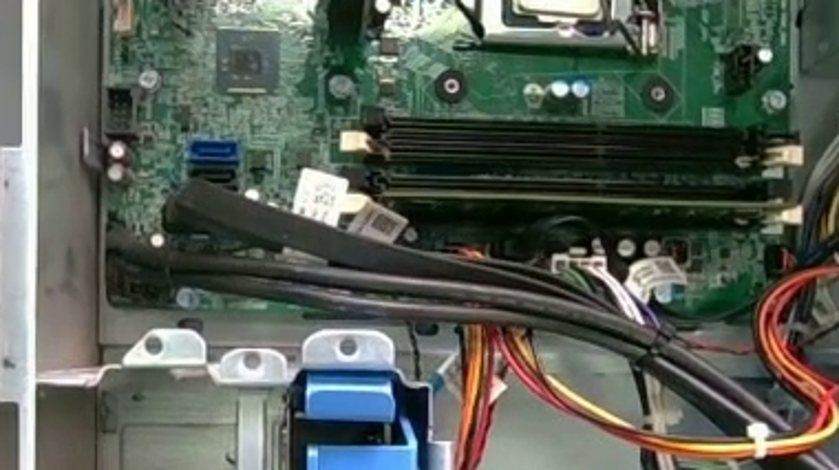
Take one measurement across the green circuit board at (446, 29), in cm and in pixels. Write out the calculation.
True span ≈ 24.7 cm
Edge pixels: (107, 29), (789, 29)
Span in the image = 789 - 107 = 682 px
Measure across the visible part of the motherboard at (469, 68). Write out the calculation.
True span ≈ 24.7 cm
Edge pixels: (104, 68), (789, 68)
Span in the image = 789 - 104 = 685 px
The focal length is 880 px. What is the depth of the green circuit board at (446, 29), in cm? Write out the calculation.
Depth = focal length · true span / span in the image = 880 · 24.7 / 682 = 31.9 cm
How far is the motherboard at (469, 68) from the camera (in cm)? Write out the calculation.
Depth = focal length · true span / span in the image = 880 · 24.7 / 685 = 31.7 cm
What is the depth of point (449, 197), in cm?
28.6
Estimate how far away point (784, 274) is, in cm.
31.0
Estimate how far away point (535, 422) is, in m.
0.330
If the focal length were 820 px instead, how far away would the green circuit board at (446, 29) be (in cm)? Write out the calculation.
Depth = focal length · true span / span in the image = 820 · 24.7 / 682 = 29.7 cm
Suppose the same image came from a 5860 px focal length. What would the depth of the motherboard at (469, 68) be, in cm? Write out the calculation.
Depth = focal length · true span / span in the image = 5860 · 24.7 / 685 = 211.3 cm
